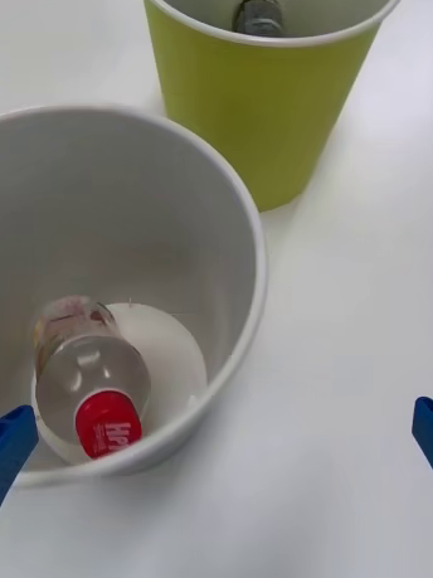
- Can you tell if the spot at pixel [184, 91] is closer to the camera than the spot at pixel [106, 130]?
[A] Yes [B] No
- [B]
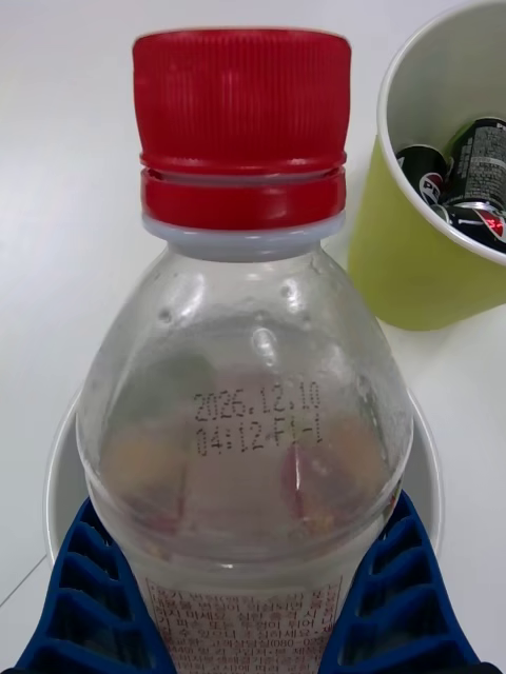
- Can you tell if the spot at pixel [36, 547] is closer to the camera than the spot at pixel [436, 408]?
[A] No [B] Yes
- [B]
